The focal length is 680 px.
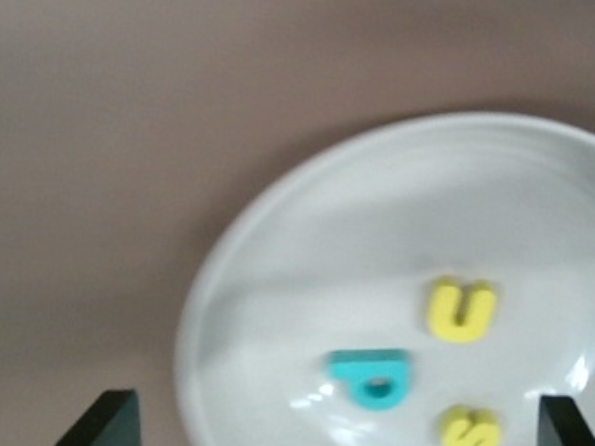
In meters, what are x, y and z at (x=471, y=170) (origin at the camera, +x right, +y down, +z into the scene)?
(0.061, -0.018, 0.233)

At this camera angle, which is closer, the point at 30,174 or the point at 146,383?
the point at 30,174

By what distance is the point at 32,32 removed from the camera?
22.5cm

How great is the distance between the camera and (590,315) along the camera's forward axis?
0.851 ft

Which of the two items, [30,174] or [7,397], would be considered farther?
[7,397]

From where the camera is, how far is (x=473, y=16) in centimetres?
21.7

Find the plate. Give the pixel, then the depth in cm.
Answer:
(282, 268), 25.0 cm

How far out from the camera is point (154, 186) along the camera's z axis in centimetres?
24.7

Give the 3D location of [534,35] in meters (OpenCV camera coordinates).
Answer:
(0.081, -0.064, 0.219)

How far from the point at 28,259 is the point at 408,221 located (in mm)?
138

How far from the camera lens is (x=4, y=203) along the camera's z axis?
25.1 cm

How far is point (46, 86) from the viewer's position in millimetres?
232

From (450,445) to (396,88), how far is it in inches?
5.99

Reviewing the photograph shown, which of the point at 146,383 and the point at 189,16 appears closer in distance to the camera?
the point at 189,16

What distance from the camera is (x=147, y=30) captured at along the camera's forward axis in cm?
22.3

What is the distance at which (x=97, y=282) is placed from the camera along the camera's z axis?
264 mm

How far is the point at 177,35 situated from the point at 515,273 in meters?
0.15
